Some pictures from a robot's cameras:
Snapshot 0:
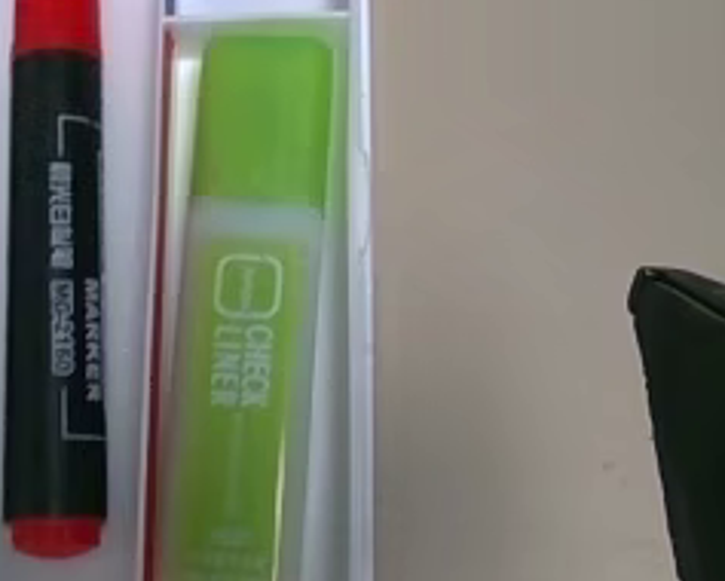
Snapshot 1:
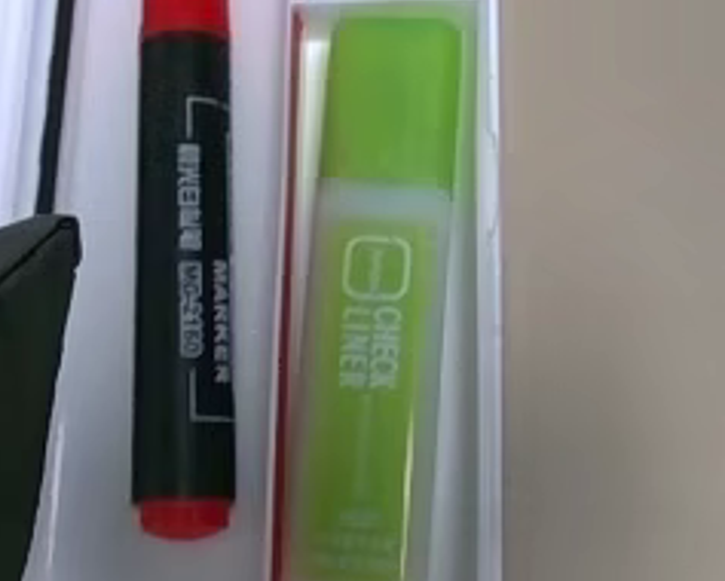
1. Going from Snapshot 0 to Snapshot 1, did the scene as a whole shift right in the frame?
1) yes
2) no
1
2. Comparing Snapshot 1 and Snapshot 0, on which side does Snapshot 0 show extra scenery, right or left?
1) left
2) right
2
